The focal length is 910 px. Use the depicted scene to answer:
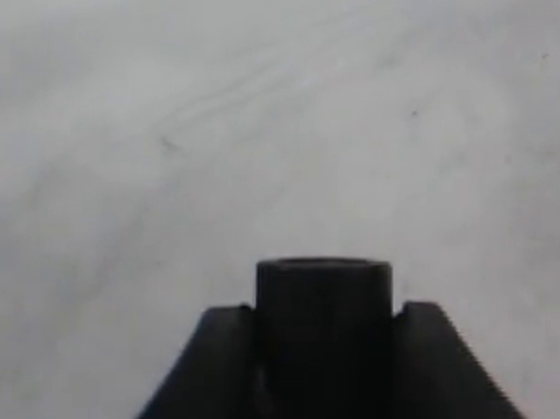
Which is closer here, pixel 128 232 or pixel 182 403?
pixel 182 403

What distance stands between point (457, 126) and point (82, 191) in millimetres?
129

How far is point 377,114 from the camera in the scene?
0.958 feet

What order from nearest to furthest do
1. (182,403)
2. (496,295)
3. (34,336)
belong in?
(182,403) → (496,295) → (34,336)

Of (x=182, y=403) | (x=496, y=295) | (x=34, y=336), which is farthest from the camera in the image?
(x=34, y=336)

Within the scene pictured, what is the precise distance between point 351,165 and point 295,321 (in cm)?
18.1

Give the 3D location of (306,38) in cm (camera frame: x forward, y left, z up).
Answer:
(31.6, -0.9, 6.0)

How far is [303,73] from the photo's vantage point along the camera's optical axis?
309 millimetres

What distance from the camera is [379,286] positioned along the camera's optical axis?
11.1 centimetres

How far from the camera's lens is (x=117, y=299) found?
292 millimetres

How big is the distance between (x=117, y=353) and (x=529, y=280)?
123 mm

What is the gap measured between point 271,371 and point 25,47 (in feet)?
0.92

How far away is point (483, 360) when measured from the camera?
0.25 meters

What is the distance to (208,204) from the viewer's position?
297 mm

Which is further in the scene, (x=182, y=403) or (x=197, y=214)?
(x=197, y=214)

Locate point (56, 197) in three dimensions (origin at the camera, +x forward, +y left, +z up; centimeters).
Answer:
(31.8, 7.6, 0.5)

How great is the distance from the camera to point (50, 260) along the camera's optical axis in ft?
1.01

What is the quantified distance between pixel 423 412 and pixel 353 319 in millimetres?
20

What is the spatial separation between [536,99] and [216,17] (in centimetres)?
12.4

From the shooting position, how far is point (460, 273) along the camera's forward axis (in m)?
0.26

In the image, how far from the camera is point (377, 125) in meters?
0.29

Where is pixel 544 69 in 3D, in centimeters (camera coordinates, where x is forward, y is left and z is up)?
(28.0, -8.3, 4.4)
